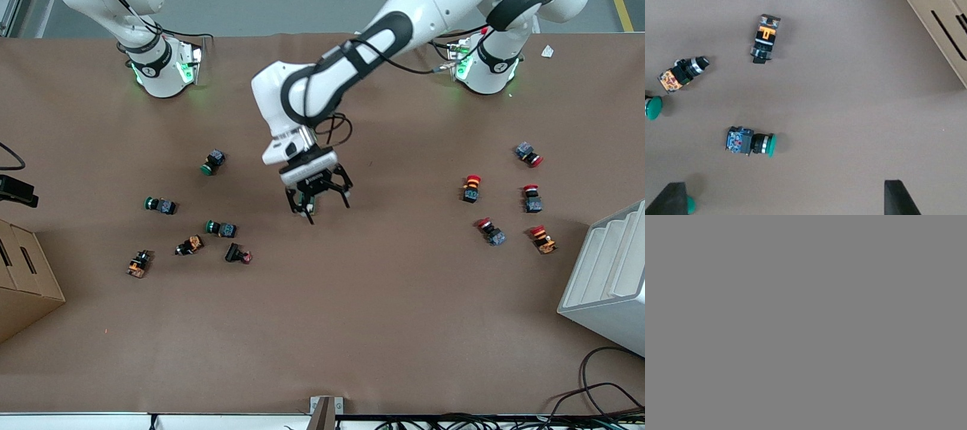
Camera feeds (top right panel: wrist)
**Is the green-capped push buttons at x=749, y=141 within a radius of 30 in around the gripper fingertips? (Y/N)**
Y

